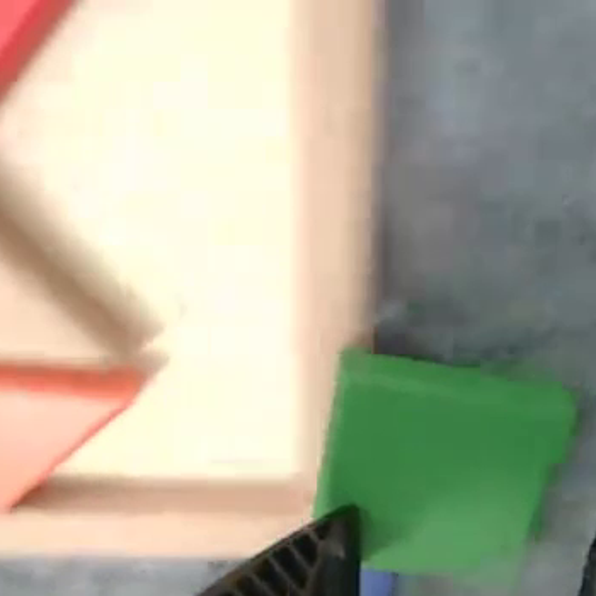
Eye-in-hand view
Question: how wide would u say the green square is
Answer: 3.6 cm

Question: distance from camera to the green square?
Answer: 12.3 cm

